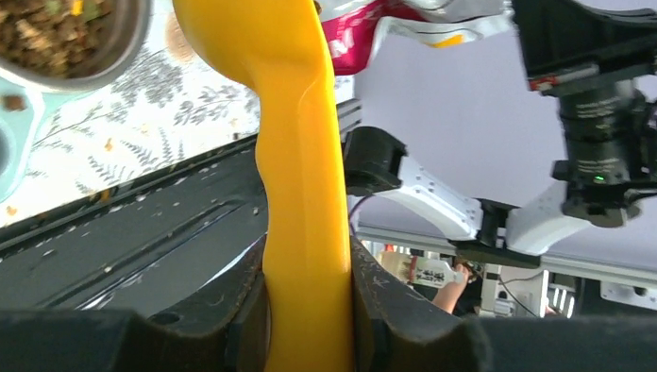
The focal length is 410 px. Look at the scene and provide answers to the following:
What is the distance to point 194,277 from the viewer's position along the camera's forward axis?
0.407 meters

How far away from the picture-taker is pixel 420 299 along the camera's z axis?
3.27 inches

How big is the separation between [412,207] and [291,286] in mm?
522

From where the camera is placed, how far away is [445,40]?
326 mm

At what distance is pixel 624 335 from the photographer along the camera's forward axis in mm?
33

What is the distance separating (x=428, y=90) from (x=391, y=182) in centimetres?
35.7

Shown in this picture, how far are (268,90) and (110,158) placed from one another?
9.48 inches

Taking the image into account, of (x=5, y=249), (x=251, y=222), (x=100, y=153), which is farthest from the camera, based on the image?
(x=251, y=222)

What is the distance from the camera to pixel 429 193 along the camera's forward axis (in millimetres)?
578

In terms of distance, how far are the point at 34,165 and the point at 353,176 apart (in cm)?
35.3

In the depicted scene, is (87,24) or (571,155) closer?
(87,24)

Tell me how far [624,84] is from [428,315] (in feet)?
1.221

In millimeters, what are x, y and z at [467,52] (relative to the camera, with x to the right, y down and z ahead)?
(259, -249, 762)

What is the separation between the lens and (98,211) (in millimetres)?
297

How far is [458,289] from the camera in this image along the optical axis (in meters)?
1.164

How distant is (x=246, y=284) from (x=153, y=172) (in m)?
0.289

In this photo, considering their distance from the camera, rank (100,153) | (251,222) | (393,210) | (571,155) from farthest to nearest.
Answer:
(393,210) → (251,222) → (571,155) → (100,153)

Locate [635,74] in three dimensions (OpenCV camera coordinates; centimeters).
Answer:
(24.4, -8.9, 32.7)

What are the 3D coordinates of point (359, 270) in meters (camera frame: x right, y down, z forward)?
(0.007, 0.021, 0.100)

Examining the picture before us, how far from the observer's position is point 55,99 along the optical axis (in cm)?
20.4

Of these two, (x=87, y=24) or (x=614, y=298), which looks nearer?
(x=87, y=24)

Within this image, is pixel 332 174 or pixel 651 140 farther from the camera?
pixel 651 140

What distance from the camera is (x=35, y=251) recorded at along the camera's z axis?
0.255 meters
